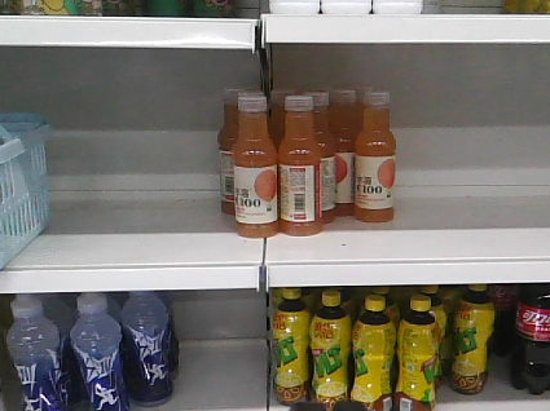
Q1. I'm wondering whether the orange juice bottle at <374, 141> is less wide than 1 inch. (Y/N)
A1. N

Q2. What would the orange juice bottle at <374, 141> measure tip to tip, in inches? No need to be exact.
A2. Roughly 8 inches

